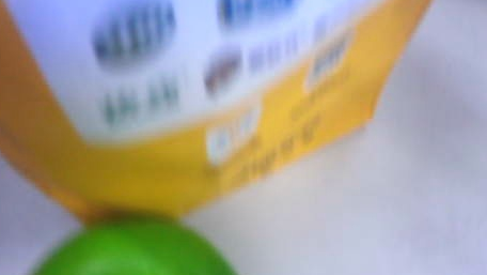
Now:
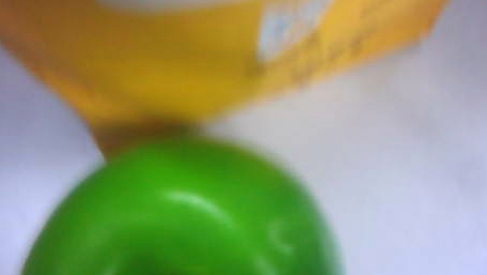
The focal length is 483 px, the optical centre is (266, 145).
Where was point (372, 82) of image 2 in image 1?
[330, 165]
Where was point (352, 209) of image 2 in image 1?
out of view
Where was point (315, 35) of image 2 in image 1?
[255, 140]
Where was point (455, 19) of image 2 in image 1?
[395, 103]
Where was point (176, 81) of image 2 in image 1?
[152, 188]
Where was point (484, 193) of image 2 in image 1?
[441, 250]
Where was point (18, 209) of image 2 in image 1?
out of view
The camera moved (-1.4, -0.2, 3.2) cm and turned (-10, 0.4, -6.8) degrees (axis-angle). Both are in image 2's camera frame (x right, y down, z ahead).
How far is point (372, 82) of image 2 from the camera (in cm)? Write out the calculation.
Match in image 1: (330, 165)
Lens distortion: small
Without the rotation = (330, 165) rotated by (10, -0.4, 6.8) degrees = (329, 88)
Disparity in x = 329 − 372 = -43 px
Pixels from centre = 329 − 266 = 63 px
Depth = (focal length × move right − pixels from centre × move ahead) / disparity = (483 × (-1.4) − 63 × 3.2) / (-43) = (-676.2 − 201.6) / (-43) = -877.8 / (-43) = 20.4 cm
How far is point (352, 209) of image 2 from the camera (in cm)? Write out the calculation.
Match in image 1: out of view, so can't triangulate
Estimated depth ≈ 19.0 cm
